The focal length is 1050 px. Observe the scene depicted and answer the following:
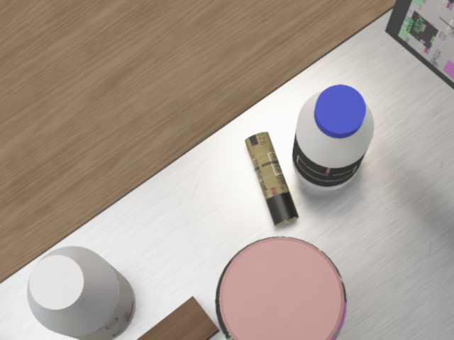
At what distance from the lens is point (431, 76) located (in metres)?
0.758

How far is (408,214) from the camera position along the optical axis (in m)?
0.738

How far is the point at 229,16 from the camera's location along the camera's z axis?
1.614 meters

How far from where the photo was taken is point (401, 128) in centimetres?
75.1

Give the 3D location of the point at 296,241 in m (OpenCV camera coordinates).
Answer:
(0.042, 0.044, 0.637)

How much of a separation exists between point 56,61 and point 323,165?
3.311ft

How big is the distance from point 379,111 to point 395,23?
6.19 inches

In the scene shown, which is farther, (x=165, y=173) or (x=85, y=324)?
(x=165, y=173)

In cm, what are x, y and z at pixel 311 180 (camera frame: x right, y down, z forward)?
(5.8, 0.8, 72.3)

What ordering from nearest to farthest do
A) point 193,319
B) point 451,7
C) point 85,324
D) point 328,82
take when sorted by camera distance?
point 451,7
point 85,324
point 193,319
point 328,82

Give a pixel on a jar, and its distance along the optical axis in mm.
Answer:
(280, 292), 631 mm

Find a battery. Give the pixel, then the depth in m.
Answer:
(271, 178), 0.727 m

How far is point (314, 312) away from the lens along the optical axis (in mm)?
628

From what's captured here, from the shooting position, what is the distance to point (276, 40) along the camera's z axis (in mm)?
1604

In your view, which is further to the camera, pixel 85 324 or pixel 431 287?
pixel 431 287

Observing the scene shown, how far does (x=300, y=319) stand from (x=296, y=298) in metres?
0.013

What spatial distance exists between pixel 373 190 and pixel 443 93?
8.8 cm

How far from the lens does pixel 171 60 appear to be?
63.07 inches

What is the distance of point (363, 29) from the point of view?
76.7 centimetres
